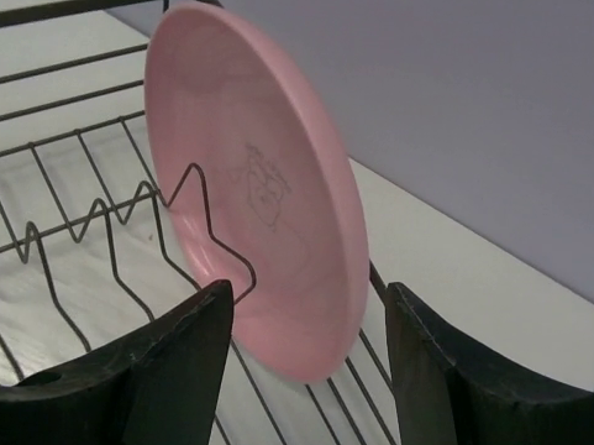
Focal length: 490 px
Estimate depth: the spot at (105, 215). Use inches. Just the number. 13.5
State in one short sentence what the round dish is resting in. The round dish is resting in a wire rack.
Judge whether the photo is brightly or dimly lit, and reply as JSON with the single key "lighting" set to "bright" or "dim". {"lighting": "dim"}
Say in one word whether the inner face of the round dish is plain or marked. Marked
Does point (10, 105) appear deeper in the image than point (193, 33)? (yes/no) yes
